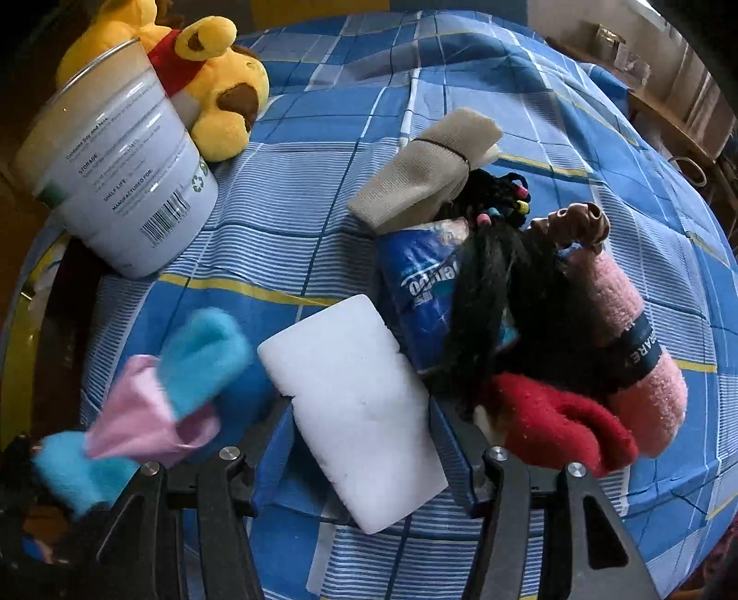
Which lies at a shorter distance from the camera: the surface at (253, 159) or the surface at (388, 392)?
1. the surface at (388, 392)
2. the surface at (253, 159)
1
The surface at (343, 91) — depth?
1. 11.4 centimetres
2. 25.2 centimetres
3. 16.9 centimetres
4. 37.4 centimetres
2
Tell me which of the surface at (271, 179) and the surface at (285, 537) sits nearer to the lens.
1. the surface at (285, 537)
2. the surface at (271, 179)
1
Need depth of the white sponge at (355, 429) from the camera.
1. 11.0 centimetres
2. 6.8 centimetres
1
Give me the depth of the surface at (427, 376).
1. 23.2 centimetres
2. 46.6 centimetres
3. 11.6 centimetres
3
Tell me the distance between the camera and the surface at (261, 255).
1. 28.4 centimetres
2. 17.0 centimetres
2
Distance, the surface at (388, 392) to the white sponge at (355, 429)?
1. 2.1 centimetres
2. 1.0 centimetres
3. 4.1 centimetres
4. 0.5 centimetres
1
